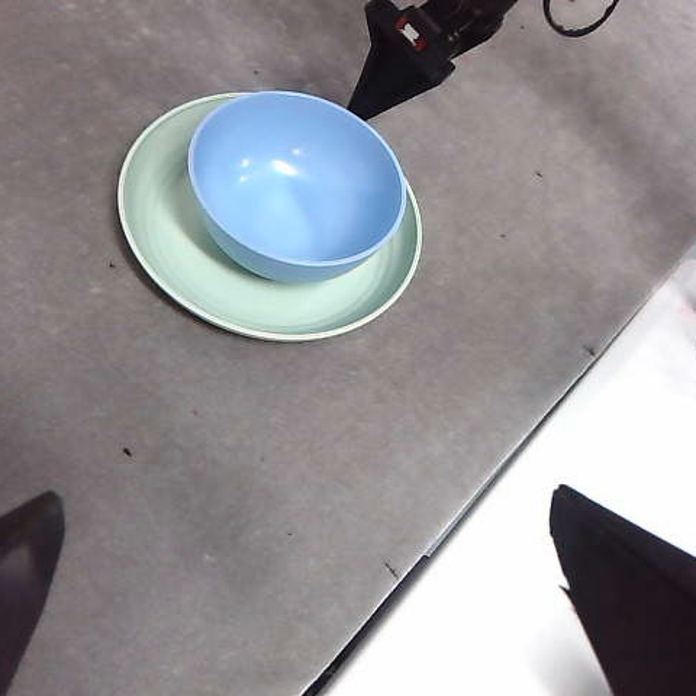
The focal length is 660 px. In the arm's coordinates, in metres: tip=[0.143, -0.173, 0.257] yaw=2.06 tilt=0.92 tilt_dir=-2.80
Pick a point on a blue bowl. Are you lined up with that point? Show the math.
Blue bowl: at (296, 184)
Spot straight below the gripper: (221, 662)
Offset right in the image ≈ 0.030 m
Offset up in the image ≈ 0.305 m
Image right, in the arm's axes = (cos(yaw), sin(yaw)) = (cos(2.06), sin(2.06)) = (-0.470, 0.883)
Image up, in the arm's axes = (-sin(yaw), cos(yaw)) = (-0.883, -0.470)
Move = offset right · image right + offset up · image up = 0.030 · (-0.470, 0.883) + 0.305 · (-0.883, -0.470) = (-0.283, -0.117) m
New position = tip + move = (0.143, -0.173) + (-0.283, -0.117) = (-0.140, -0.290) m
Length of the move = √((-0.283)² + (-0.117)²) = 0.306 m
Lined up (within 0.02 m)? 0.306 ≥ 0.02, so no
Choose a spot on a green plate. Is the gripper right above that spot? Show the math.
Green plate: at (171, 242)
Spot straight below the gripper: (221, 662)
Offset right in the image ≈ -0.050 m
Offset up in the image ≈ 0.238 m
Image right, in the arm's axes = (cos(yaw), sin(yaw)) = (cos(2.06), sin(2.06)) = (-0.470, 0.883)
Image up, in the arm's axes = (-sin(yaw), cos(yaw)) = (-0.883, -0.470)
Move = offset right · image right + offset up · image up = -0.050 · (-0.470, 0.883) + 0.238 · (-0.883, -0.470) = (-0.187, -0.156) m
New position = tip + move = (0.143, -0.173) + (-0.187, -0.156) = (-0.044, -0.329) m
Length of the move = √((-0.187)² + (-0.156)²) = 0.244 m
Lined up (within 0.02 m)? 0.244 ≥ 0.02, so no
